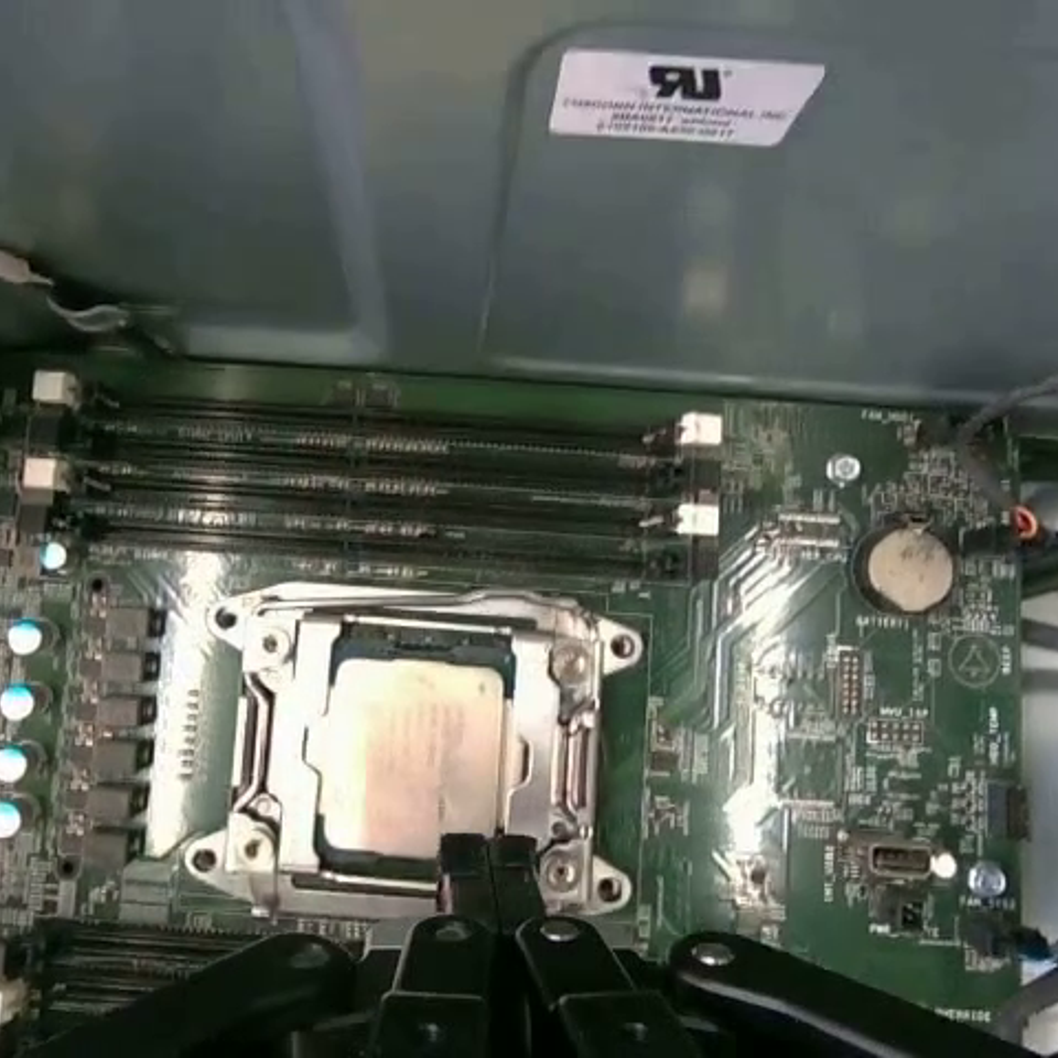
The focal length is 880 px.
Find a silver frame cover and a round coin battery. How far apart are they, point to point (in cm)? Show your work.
Silver frame cover: at (583, 662), depth: about 20.1 cm
Round coin battery: at (900, 569), depth: about 20.3 cm
Difference across the image: about 7.8 cm
Depth difference = 20.3 - 20.1 = 0.2 cm
Total distance = sqrt(difference across the image^2 + depth difference^2) = sqrt(7.8^2 + 0.2^2) = 7.8 cm
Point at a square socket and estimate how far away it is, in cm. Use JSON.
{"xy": [245, 761], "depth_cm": 20.0}
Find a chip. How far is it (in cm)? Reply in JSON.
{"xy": [408, 761], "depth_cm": 19.7}
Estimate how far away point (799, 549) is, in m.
0.210
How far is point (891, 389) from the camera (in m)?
0.208
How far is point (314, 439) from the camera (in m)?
0.212
